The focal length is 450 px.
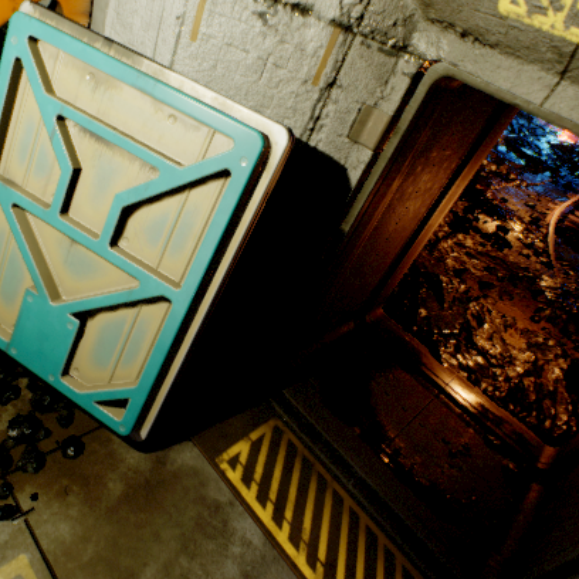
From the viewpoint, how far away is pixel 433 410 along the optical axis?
4102 millimetres

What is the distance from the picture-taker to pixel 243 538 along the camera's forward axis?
2.68m

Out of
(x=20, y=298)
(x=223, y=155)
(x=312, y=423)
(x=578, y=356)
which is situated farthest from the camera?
(x=578, y=356)

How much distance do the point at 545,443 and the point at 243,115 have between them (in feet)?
13.0

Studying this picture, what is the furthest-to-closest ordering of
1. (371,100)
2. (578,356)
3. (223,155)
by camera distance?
(578,356) → (371,100) → (223,155)

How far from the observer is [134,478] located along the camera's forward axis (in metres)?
2.64

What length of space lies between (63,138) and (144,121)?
455mm

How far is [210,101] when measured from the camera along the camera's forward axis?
2.08 metres

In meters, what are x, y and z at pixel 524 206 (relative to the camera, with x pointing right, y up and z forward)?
(4.63, 1.70, 9.88)

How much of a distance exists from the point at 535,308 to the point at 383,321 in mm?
2624

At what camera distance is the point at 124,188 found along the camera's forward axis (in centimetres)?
225

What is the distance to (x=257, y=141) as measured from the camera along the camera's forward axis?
1.98 metres

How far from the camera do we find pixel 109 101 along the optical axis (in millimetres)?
2154

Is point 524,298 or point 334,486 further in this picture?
point 524,298

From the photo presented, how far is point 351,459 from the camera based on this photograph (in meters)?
3.27

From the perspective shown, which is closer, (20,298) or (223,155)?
(223,155)

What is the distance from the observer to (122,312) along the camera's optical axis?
8.01 feet

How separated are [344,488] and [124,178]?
243 centimetres

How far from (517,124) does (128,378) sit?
1614cm

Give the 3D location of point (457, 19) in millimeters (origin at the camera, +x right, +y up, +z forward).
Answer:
(695, 1151, 2014)

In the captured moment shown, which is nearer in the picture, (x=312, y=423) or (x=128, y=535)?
(x=128, y=535)

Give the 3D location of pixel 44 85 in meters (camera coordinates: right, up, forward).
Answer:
(-1.26, 1.04, 2.14)

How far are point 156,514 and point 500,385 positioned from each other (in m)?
3.52
